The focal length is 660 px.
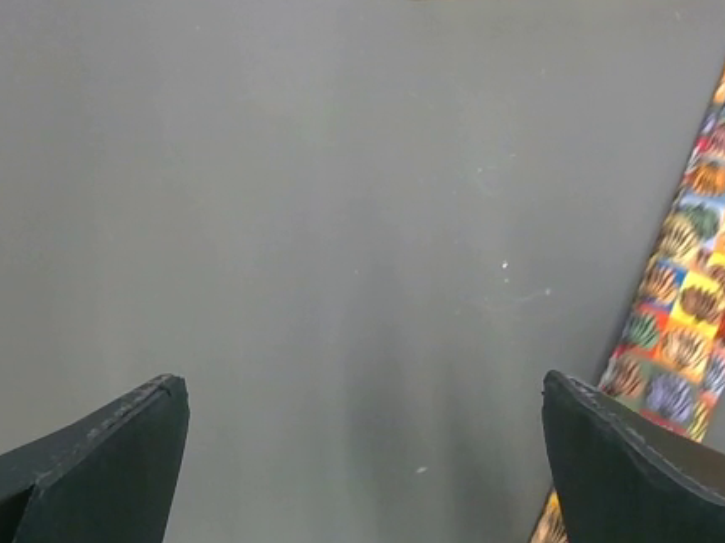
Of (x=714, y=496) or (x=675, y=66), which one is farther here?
(x=675, y=66)

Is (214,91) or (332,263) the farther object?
(214,91)

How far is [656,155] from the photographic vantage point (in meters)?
0.304

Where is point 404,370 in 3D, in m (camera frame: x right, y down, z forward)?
(0.017, 0.040, 0.264)

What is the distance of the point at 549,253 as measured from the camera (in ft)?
0.934

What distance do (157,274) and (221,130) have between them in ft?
0.234

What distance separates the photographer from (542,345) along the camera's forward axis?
27.1cm

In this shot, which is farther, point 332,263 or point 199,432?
point 332,263

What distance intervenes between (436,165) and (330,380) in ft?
0.350

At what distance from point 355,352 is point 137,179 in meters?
0.120

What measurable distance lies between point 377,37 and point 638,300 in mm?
168

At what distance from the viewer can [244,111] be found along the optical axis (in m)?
0.297

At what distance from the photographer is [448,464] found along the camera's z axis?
0.253m

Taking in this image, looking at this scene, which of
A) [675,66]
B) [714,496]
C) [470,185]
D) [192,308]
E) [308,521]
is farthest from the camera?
[675,66]

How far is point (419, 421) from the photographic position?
258 millimetres

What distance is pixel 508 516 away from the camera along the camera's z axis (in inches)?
9.76

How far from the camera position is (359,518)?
0.244 meters

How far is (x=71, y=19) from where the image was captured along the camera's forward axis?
1.007 ft

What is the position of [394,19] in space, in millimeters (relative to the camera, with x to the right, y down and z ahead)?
(15, -120, 318)

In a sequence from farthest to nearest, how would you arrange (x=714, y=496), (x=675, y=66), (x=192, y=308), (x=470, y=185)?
1. (x=675, y=66)
2. (x=470, y=185)
3. (x=192, y=308)
4. (x=714, y=496)

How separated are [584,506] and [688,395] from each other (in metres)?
0.171

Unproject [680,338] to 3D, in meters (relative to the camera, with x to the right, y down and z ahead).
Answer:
(0.130, 0.028, 0.268)

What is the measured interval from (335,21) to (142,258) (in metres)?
0.144
